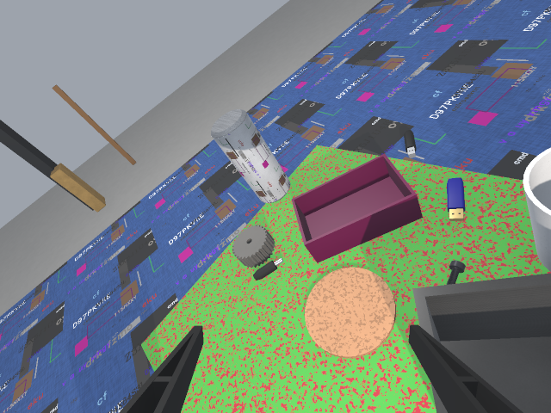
**Question:** How much farther than the gear seen at 253,246 is the surface at 162,185 from the camera, in cm?
**Answer:** 29.7 cm.

**Question:** How much farther than the bin seen at 496,334 is the can seen at 250,155 from the camera, in cm?
**Answer:** 17.2 cm.

**Question:** How much farther than the bolt seen at 455,271 is the USB stick seen at 455,199 from the camera, in cm?
**Answer:** 4.4 cm.

**Question:** How much farther than the coaster seen at 350,312 is the plug seen at 267,269 from the camera, in cm?
**Answer:** 7.4 cm.

**Question:** How much farther than the surface at 373,309 is the tray seen at 353,204 from the camera, in cm?
**Answer:** 9.4 cm.

**Question:** Quick one: depth of the surface at 253,323, in cm?
**Answer:** 33.2 cm.

**Question:** Tell me how far into the scene the surface at 323,254 sits, measured from the camera. Report lengths in cm.
**Answer:** 33.5 cm.

